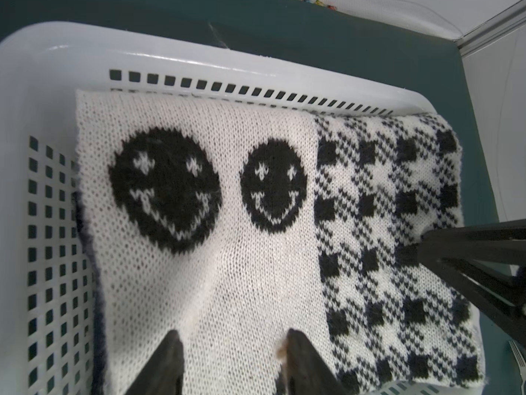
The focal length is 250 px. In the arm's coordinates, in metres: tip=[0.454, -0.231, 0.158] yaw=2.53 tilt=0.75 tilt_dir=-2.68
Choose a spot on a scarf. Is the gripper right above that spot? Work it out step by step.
Scarf: pixel (212, 277)
Where the gripper would land: (200, 315)
Offset right in the picture ≈ 0.008 m
Offset up in the picture ≈ 0.019 m
Picture right, in the arm's axes = (cos(yaw), sin(yaw)) = (cos(2.53), sin(2.53)) = (-0.819, 0.574)
Picture up, in the arm's axes = (-sin(yaw), cos(yaw)) = (-0.574, -0.819)
Move = offset right × picture right + offset up × picture up = 0.008 × (-0.819, 0.574) + 0.019 × (-0.574, -0.819) = (-0.017, -0.011) m
Goal = tip + move = (0.454, -0.231) + (-0.017, -0.011) = (0.437, -0.242) m
Distance to move = √((-0.017)² + (-0.011)²) = 0.02025 m
Lined up (within 0.02 m)? 0.02025 ≥ 0.02, so no
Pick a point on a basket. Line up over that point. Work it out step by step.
Basket: pixel (58, 39)
Where the gripper would land: (200, 315)
Offset right in the picture ≈ -0.080 m
Offset up in the picture ≈ 0.131 m
Picture right, in the arm's axes = (cos(yaw), sin(yaw)) = (cos(2.53), sin(2.53)) = (-0.819, 0.574)
Picture up, in the arm's axes = (-sin(yaw), cos(yaw)) = (-0.574, -0.819)
Move = offset right × picture right + offset up × picture up = -0.080 × (-0.819, 0.574) + 0.131 × (-0.574, -0.819) = (-0.010, -0.153) m
Goal = tip + move = (0.454, -0.231) + (-0.010, -0.153) = (0.444, -0.384) m
Distance to move = √((-0.010)² + (-0.153)²) = 0.153 m
Lined up before the move (within 0.02 m)? 0.153 ≥ 0.02, so no
